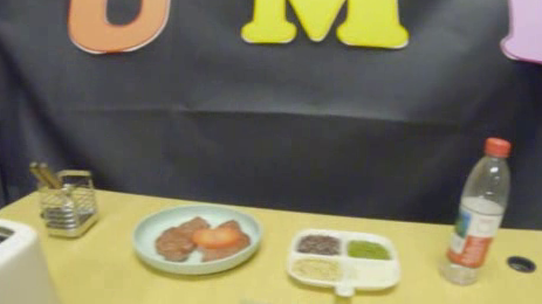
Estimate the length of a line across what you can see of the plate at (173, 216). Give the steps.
Physical span ≈ 20.7 cm
Edges: (132, 239), (260, 239)
Span in the image = 260 - 132 = 128 px
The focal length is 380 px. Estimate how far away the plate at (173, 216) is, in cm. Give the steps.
Depth = focal length · physical span / span in the image = 380 · 20.7 / 128 = 61.5 cm
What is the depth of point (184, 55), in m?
0.79
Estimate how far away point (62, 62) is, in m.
0.81
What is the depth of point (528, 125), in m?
0.71
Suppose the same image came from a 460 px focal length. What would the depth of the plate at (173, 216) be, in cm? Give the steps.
Depth = focal length · physical span / span in the image = 460 · 20.7 / 128 = 74.4 cm
